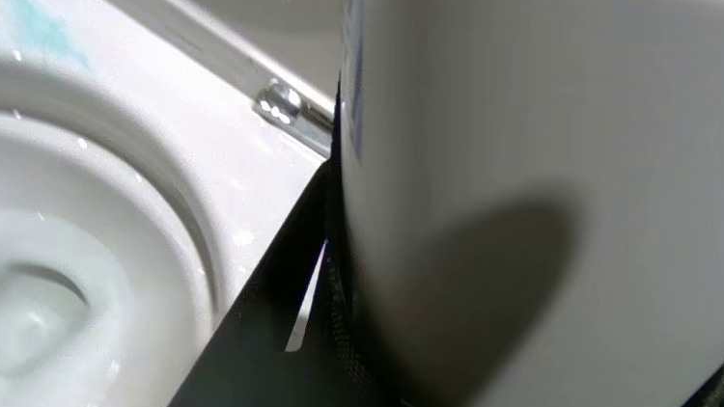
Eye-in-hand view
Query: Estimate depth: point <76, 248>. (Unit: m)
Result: roughly 0.479 m
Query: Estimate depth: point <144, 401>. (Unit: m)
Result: roughly 0.419 m
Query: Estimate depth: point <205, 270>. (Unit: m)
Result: roughly 0.405 m
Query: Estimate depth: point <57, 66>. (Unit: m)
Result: roughly 0.359 m
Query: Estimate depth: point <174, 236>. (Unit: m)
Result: roughly 0.410 m
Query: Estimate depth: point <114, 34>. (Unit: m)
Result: roughly 0.374 m
